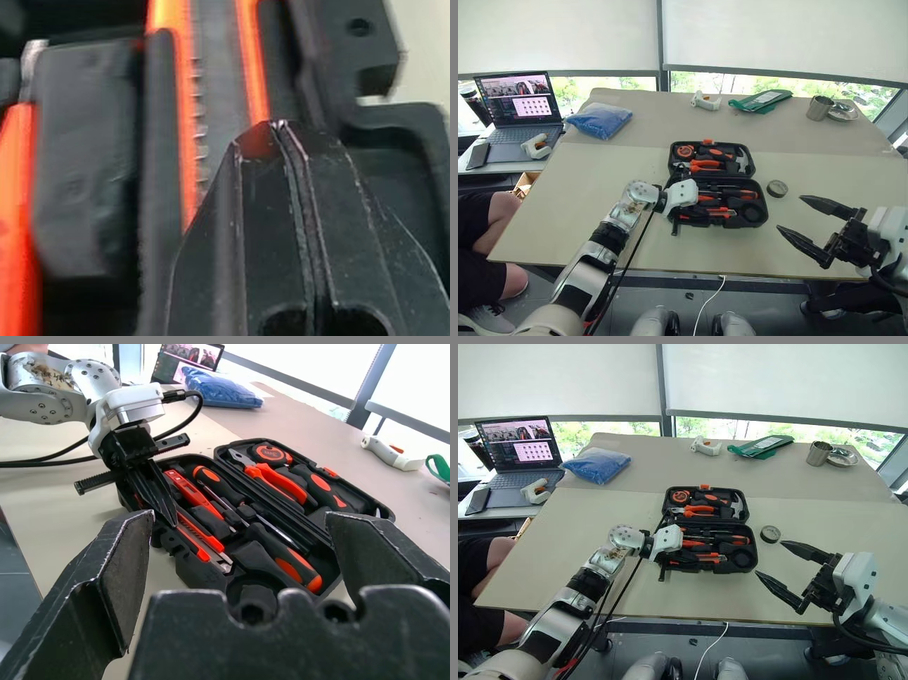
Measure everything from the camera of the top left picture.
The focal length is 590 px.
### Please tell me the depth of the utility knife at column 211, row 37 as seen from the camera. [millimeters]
121

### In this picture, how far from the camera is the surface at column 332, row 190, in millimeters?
75

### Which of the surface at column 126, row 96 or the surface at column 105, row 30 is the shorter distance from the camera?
surface at column 126, row 96

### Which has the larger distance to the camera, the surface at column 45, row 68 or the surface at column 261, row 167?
surface at column 45, row 68

